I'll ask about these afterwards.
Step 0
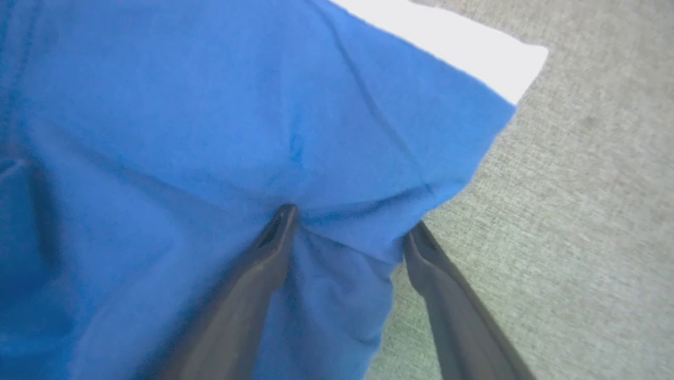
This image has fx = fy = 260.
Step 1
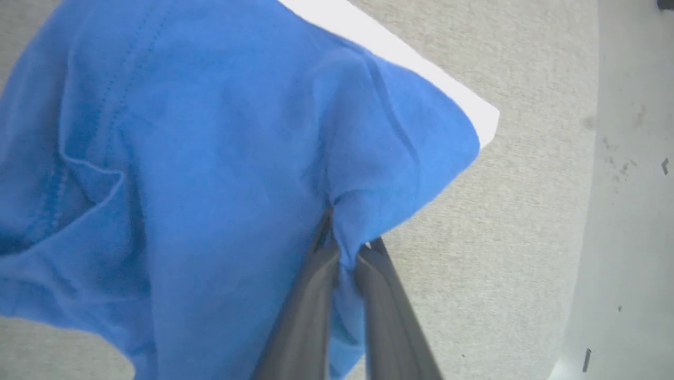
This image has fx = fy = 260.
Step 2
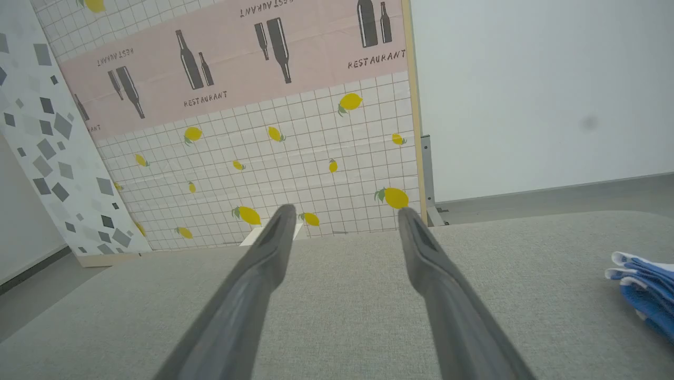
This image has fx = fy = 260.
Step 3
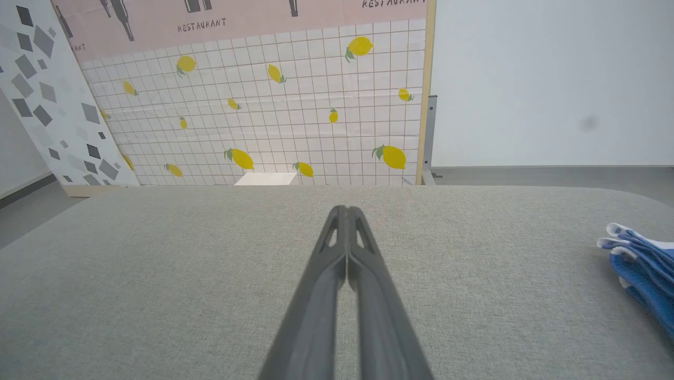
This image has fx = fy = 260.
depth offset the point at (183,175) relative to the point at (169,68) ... 240 millimeters
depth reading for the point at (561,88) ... 871 millimeters
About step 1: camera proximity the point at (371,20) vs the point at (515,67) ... The point at (371,20)
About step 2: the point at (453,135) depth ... 984 millimeters
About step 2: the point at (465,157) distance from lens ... 1007 millimeters
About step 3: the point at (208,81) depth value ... 887 millimeters
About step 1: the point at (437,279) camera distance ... 179 millimeters
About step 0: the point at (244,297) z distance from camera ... 67 millimeters
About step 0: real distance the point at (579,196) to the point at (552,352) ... 59 millimeters
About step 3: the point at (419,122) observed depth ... 836 millimeters
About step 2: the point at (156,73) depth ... 878 millimeters
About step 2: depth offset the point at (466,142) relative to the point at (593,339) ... 778 millimeters
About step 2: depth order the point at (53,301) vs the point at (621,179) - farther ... The point at (53,301)
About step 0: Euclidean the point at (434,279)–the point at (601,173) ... 80 millimeters
